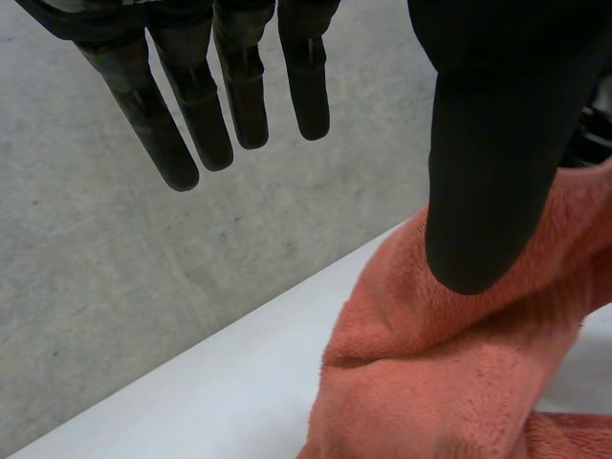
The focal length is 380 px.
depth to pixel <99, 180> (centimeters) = 59.6
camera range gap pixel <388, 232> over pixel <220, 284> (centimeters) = 16.0
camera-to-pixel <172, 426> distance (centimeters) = 42.7
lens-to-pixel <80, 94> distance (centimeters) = 58.6
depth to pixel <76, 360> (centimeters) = 57.3
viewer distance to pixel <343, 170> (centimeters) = 81.2
